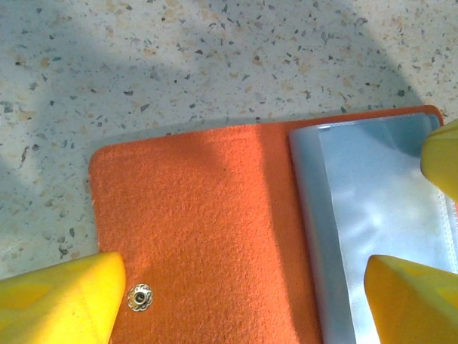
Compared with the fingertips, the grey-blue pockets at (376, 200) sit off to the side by 5.3cm right.
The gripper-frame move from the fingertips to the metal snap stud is 3.5cm left, 1.1cm down and 0.2cm back.
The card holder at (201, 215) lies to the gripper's left.
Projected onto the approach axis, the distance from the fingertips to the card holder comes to 1.6cm.
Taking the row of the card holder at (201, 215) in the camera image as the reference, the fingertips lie below it.
